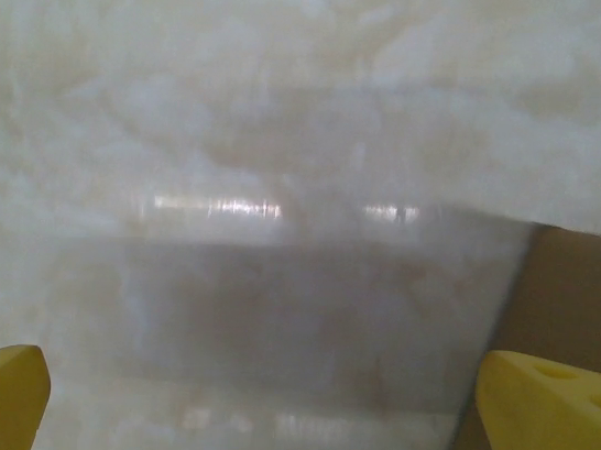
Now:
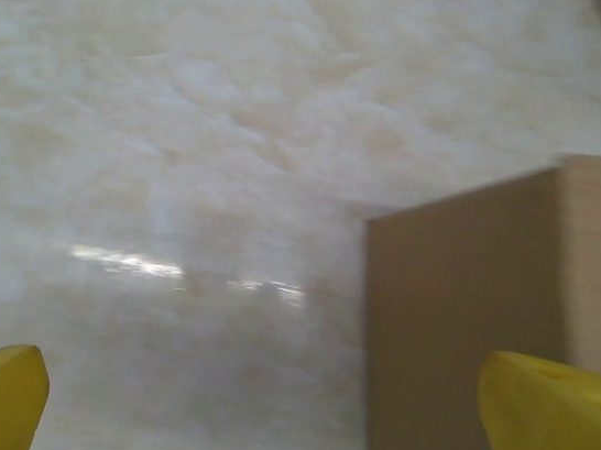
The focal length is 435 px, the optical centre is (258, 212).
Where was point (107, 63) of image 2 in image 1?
[29, 110]
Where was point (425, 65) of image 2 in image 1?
out of view
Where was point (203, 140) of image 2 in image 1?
[173, 197]
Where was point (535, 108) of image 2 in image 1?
out of view
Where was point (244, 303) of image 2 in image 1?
[264, 412]
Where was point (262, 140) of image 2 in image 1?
[257, 182]
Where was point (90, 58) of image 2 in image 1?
[8, 108]
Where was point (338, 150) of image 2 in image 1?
[376, 177]
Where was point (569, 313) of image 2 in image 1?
out of view
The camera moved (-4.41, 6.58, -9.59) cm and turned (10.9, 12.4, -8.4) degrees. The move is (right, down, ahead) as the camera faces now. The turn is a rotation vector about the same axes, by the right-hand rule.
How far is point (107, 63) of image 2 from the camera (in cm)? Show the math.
Same point in image 1: (29, 110)
Lens distortion: small
Without the rotation = (29, 110) rotated by (-10.9, -12.4, 8.4) degrees = (-83, 143)
Parallax in x = -83 - 107 = -190 px
Pixels from centre = -83 - 258 = -341 px
Depth = (focal length * move right - pixels from centre * move ahead) / parallax = (435 * (-4.41) - (-341) * (-9.59)) / (-190) = (-1918.35 - 3270.19) / (-190) = -5188.54 / (-190) = 27.3 cm
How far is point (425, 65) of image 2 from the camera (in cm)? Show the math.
Same point in image 1: out of view, so can't triangulate
Estimated depth ≈ 29.9 cm
